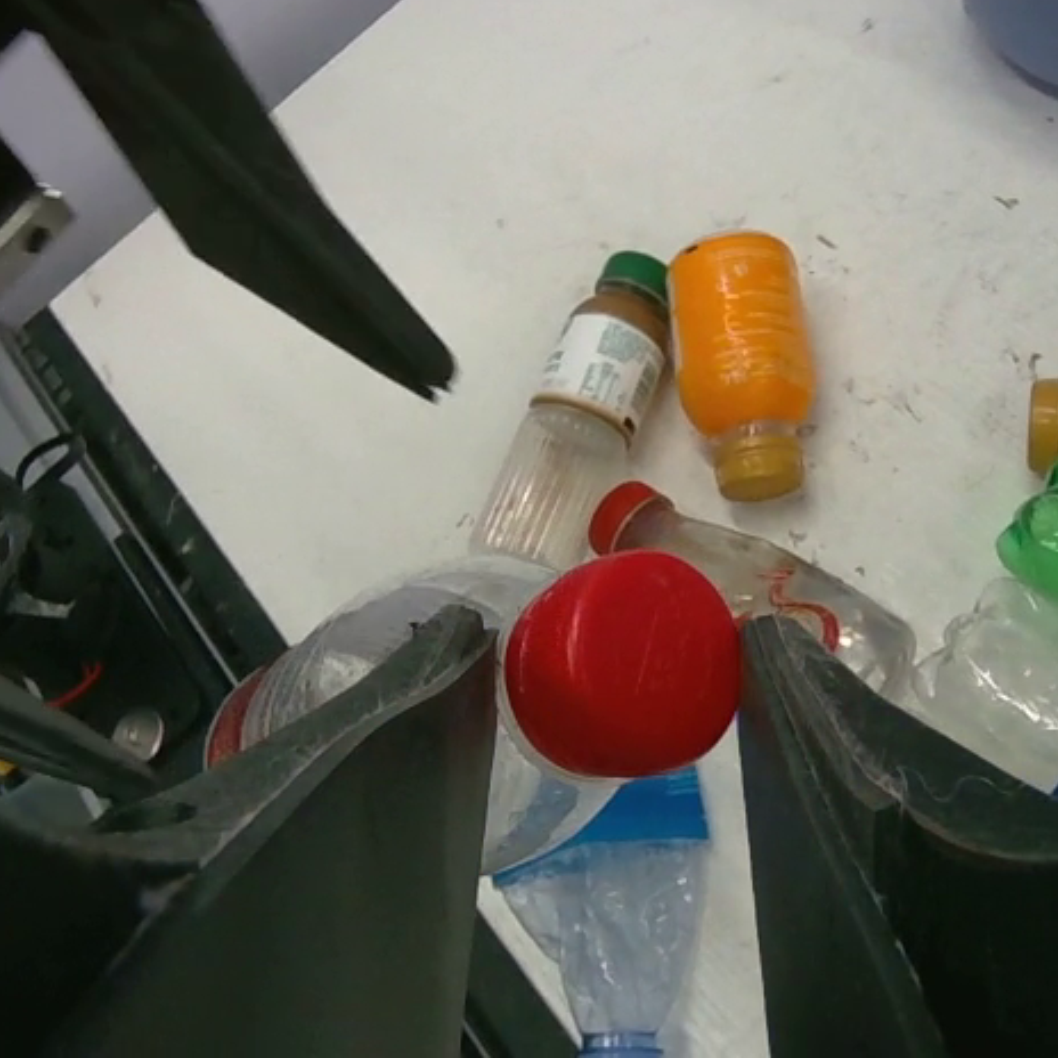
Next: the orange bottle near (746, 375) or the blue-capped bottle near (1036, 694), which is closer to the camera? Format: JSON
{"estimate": "blue-capped bottle"}
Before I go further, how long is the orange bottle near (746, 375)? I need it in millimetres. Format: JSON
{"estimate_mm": 121}
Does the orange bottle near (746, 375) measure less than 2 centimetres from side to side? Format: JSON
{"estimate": false}
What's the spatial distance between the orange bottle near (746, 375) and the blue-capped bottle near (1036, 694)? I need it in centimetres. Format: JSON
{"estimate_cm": 18}
